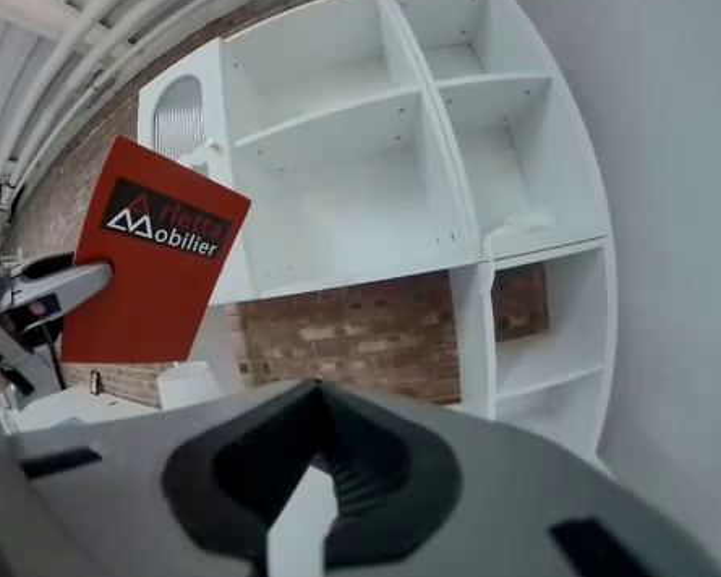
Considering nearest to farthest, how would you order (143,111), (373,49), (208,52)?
1. (208,52)
2. (143,111)
3. (373,49)

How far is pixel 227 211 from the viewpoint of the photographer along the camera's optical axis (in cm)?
25.4

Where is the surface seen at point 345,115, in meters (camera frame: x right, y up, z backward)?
(-0.020, 0.327, -0.400)

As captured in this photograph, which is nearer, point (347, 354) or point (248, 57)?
point (248, 57)

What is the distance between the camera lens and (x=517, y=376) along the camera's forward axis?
45.9 cm

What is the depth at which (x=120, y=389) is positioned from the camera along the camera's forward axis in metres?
0.98

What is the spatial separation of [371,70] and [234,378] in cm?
105.1

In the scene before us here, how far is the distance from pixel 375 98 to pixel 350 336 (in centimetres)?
63.1

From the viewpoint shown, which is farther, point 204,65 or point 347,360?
point 347,360

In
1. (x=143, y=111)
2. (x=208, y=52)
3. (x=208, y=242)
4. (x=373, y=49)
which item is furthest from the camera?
(x=373, y=49)

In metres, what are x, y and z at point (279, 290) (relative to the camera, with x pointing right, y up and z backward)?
(-0.153, -0.006, -0.447)

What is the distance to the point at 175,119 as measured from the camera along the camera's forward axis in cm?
39.9

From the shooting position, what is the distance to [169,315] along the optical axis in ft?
0.79

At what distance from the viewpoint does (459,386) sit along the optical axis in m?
0.75

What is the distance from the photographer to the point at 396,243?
63.7 cm

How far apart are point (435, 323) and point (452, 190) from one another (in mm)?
438

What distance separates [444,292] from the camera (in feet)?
2.32

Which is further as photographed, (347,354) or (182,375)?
(347,354)

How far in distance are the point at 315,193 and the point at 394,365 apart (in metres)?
0.57

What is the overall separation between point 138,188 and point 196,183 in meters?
0.06

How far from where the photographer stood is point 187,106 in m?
0.39

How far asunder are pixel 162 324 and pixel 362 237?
19.91 inches

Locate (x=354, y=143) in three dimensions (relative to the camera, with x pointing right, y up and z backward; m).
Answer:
(-0.008, 0.344, -0.524)
